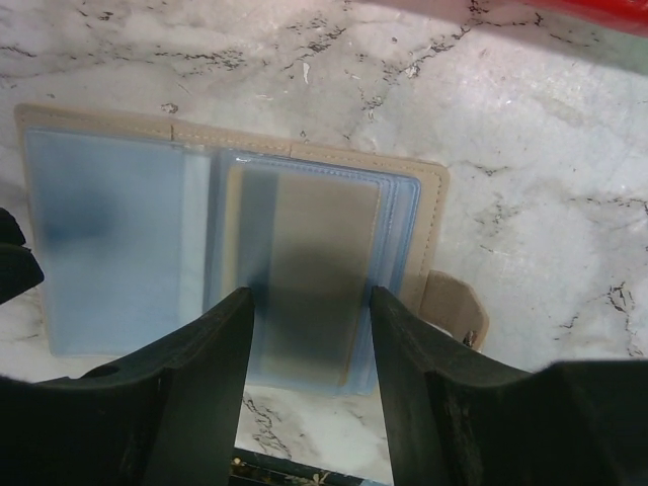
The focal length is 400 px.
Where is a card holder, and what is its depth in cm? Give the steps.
Location: (123, 244)
Endpoints: (31, 224), (472, 289)
Span in the image = sqrt((472 - 31)^2 + (289 - 224)^2) = 446 px
Actual span ≈ 16.9 cm
Distance = focal length * actual span / span in the image = 400 * 16.9 / 446 = 15.2 cm
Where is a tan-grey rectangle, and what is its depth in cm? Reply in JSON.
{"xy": [305, 254], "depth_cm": 15.1}
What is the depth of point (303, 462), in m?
0.193
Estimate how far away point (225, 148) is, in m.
0.146
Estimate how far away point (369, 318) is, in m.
0.160
